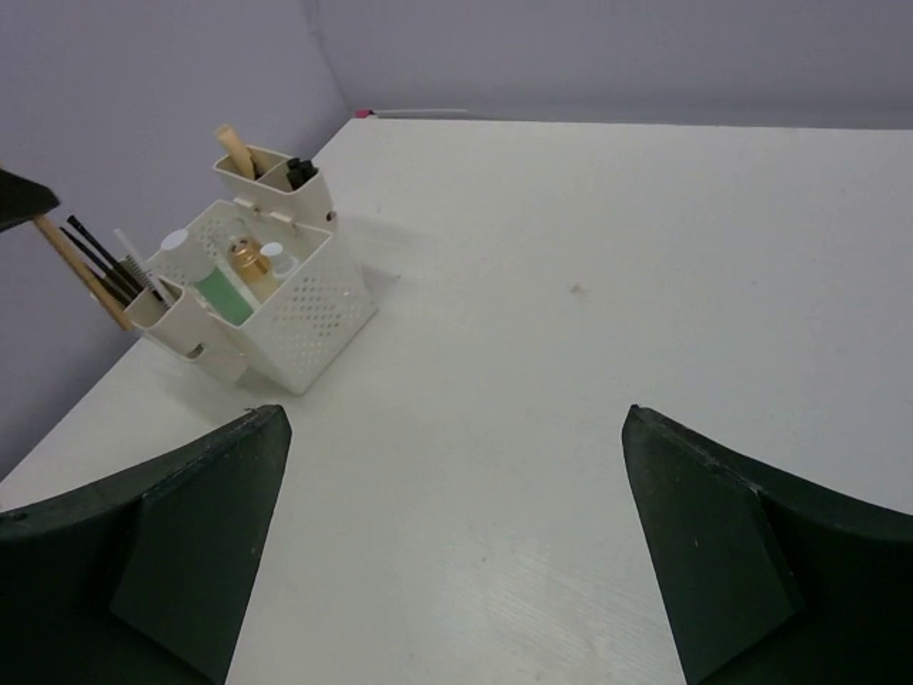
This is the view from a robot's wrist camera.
> Is the gripper more to the left than the white compartmented tray near [308, 320] is?
nope
> Could you estimate how far the white compartmented tray near [308, 320] is from the camera, in mm? Roughly is fine. Tell me briefly.
502 mm, roughly.
